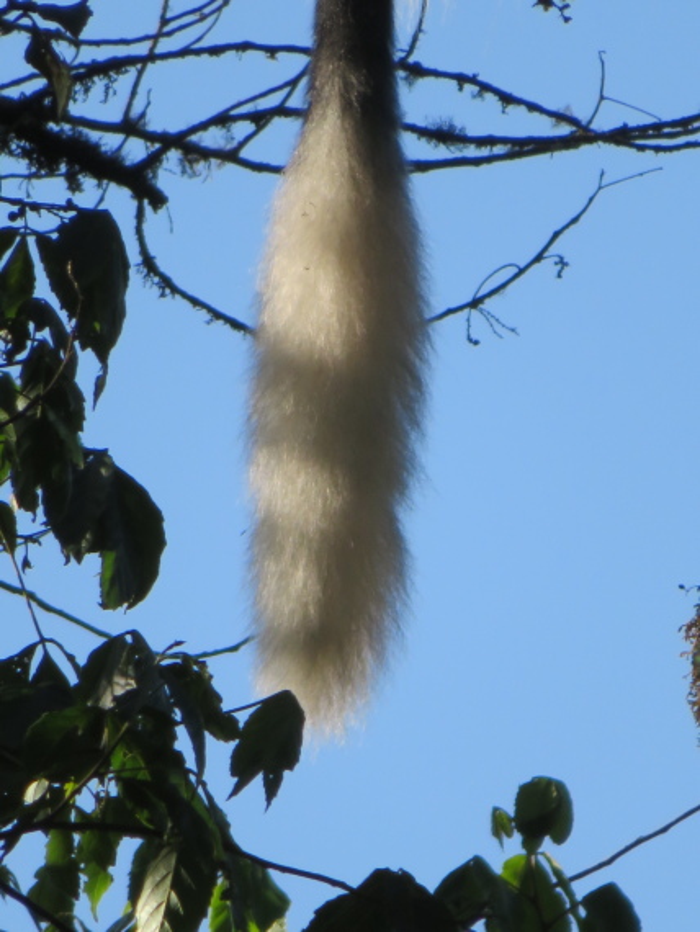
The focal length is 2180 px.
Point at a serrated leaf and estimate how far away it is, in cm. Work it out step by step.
Position in the image: (89, 277)
Opposite edges: (79, 213), (103, 365)
Apparent size = sqrt((103 - 79)^2 + (365 - 213)^2) = 154 px
Real size: about 11.9 cm
Distance = focal length * real size / apparent size = 2180 * 11.9 / 154 = 168.5 cm
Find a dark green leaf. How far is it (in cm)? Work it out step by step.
Position in the image: (48, 430)
Opposite edges: (48, 344), (51, 514)
Apparent size = sqrt((51 - 48)^2 + (514 - 344)^2) = 170 px
Real size: about 13.2 cm
Distance = focal length * real size / apparent size = 2180 * 13.2 / 170 = 169.3 cm
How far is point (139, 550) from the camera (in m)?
1.697
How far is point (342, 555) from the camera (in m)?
2.097
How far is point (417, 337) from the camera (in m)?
2.303
